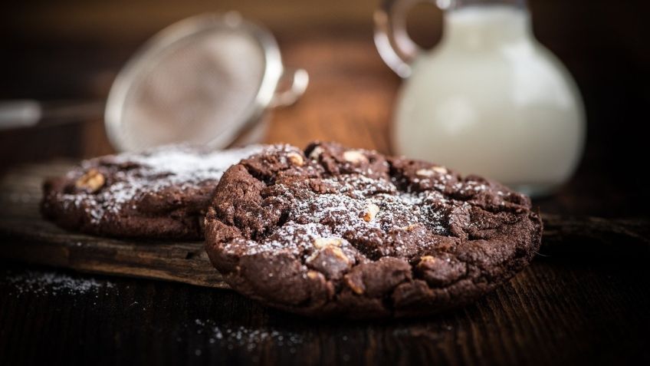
* **Euclidean distance the chocolate cookie at <364, 233> to the sieve metal rim at <179, 36>:** 22 centimetres
* **Distance (the spot at <453, 4>, the spot at <339, 111>):** 14 centimetres
* **nearest pick (the chocolate cookie at <364, 233>, the sieve metal rim):** the chocolate cookie
* **the spot at <134, 103> camera distance:** 43 centimetres
* **the spot at <339, 111> z-depth:** 48 centimetres
